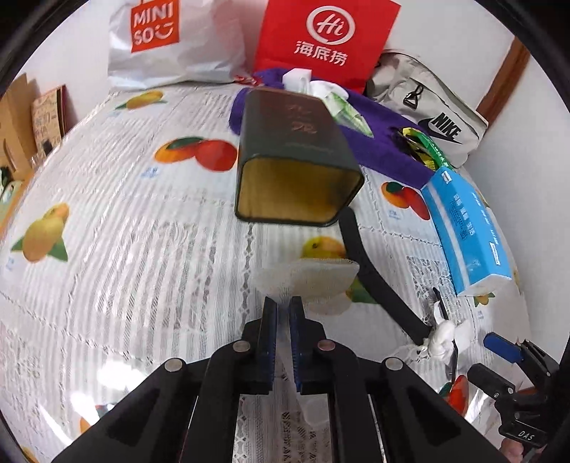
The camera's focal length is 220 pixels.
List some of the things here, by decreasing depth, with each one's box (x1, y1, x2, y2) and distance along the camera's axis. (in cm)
green snack packet: [401, 128, 453, 171], 29.6 cm
purple cloth: [229, 68, 434, 189], 22.9 cm
black strap: [339, 207, 431, 345], 15.9 cm
dark green tin box: [235, 89, 364, 226], 11.9 cm

